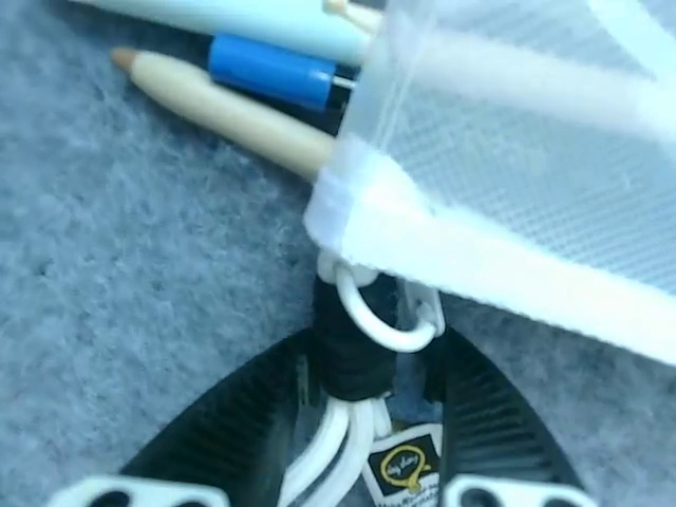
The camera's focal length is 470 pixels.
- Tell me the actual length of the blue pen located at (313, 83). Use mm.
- 30 mm.
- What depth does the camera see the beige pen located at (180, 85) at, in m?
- 0.102 m.
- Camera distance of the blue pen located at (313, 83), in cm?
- 9.7 cm.
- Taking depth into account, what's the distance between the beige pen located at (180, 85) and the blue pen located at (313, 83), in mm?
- 29 mm.
